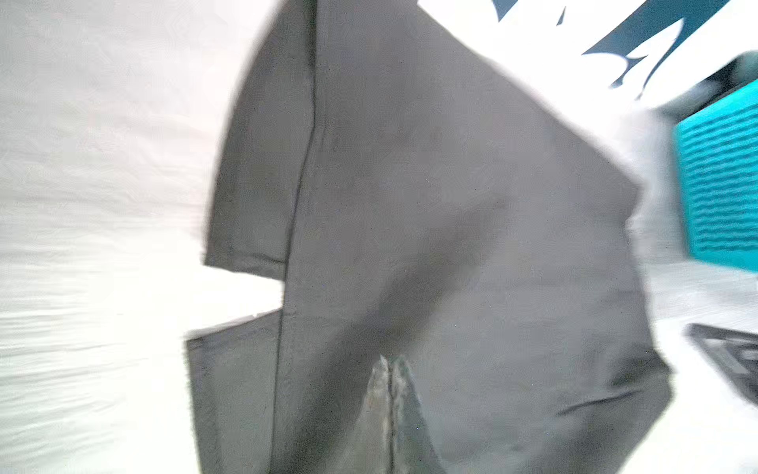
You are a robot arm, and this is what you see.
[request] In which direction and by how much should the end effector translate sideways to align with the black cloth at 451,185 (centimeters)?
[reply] 5.6 centimeters to the right
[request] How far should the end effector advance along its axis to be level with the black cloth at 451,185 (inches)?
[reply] 6.0 inches
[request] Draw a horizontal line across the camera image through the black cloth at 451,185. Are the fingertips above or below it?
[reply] below
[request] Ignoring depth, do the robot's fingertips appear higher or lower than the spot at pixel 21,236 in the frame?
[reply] lower
